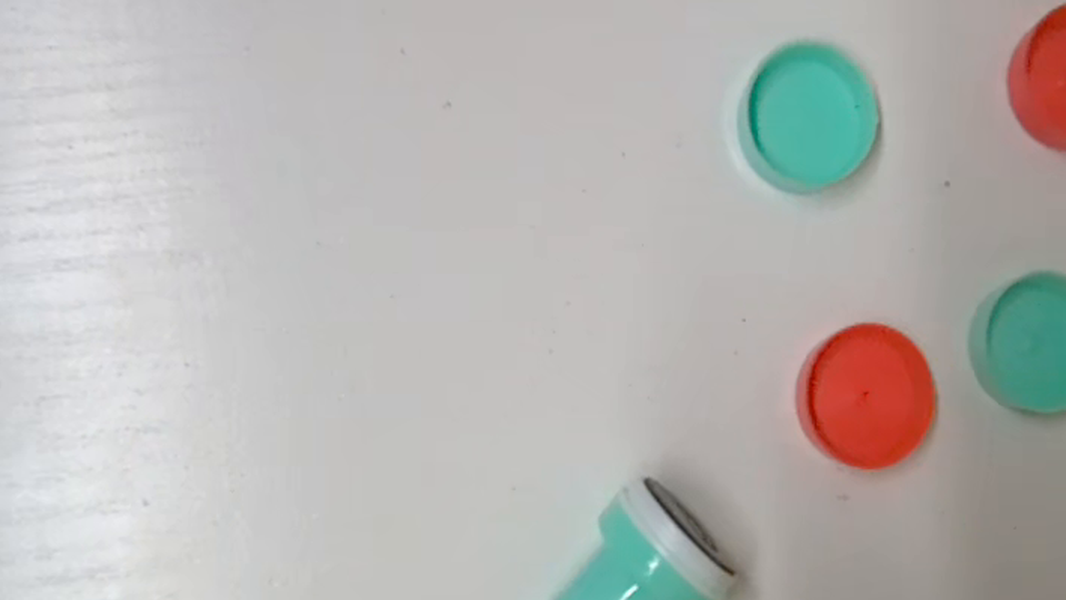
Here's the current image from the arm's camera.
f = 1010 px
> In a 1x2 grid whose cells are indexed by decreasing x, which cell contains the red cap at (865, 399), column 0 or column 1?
Column 0.
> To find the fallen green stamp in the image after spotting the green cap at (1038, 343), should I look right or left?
Left.
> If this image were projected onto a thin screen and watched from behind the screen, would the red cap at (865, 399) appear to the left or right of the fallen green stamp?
Left.
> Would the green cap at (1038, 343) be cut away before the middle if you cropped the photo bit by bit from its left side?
No.
